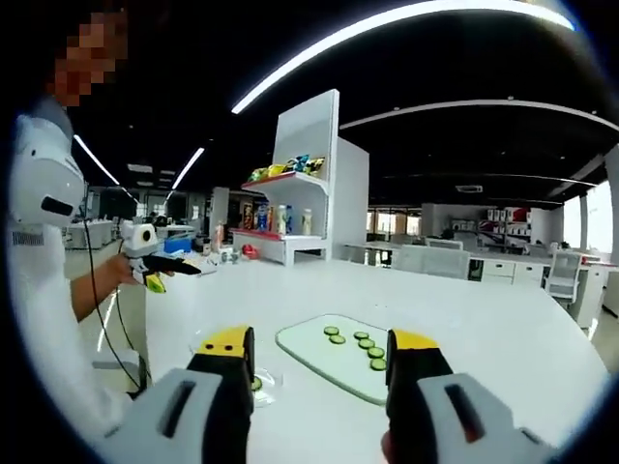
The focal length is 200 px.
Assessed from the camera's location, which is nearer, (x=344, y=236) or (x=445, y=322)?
(x=445, y=322)

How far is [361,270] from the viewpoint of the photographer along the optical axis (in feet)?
3.608

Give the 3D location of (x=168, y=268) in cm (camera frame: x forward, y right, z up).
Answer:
(34.0, -32.8, -7.6)

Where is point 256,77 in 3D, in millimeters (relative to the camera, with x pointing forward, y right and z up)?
(2068, -893, 2104)

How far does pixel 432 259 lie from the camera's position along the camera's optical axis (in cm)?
104.5

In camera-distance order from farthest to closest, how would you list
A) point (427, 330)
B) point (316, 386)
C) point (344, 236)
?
1. point (344, 236)
2. point (427, 330)
3. point (316, 386)

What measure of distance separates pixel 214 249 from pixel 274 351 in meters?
1.198

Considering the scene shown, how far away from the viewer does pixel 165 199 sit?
16.660 ft

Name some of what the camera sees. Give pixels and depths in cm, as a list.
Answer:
- dish (259, 384): 22.0 cm
- board (334, 360): 30.0 cm

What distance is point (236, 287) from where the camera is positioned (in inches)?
25.76

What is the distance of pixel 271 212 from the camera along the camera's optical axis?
1.524 meters

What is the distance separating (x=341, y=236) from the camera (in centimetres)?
307.8

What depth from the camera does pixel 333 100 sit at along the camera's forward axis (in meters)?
1.334

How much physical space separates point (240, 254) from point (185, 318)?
72.6cm

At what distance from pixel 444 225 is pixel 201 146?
265.22 inches

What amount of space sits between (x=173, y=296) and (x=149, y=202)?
6652 millimetres

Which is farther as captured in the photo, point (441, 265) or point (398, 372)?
point (441, 265)

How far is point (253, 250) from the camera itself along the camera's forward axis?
115.8 centimetres
